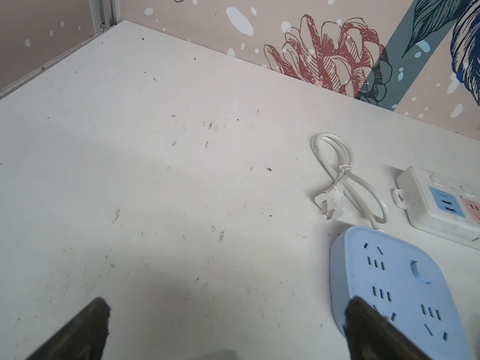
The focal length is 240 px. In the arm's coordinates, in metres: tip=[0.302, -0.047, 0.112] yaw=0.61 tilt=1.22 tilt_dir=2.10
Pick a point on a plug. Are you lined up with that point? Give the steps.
Plug: at (330, 199)
Going straight down, the gripper lands at: (189, 354)
Gap right in the image ≈ 0.144 m
Gap up in the image ≈ 0.137 m
Image right, in the arm's axes = (cos(yaw), sin(yaw)) = (cos(0.61), sin(0.61)) = (0.820, 0.573)
Image up, in the arm's axes = (-sin(yaw), cos(yaw)) = (-0.573, 0.820)
Move = gap right · image right + gap up · image up = 0.144 · (0.820, 0.573) + 0.137 · (-0.573, 0.820) = (0.040, 0.195) m
Target = tip + move = (0.302, -0.047) + (0.040, 0.195) = (0.342, 0.148) m
Distance to move = √(0.040² + 0.195²) = 0.199 m
Lined up (within 0.02 m)? 0.199 ≥ 0.02, so no
